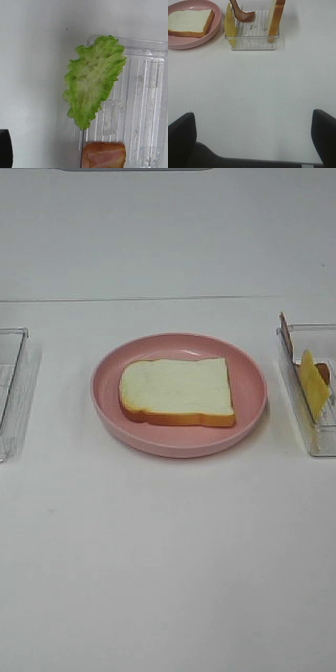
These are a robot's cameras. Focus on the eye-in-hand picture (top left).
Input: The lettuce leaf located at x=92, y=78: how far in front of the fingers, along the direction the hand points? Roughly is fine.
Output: Roughly 15 centimetres.
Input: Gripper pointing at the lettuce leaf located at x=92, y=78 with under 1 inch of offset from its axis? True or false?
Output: True.
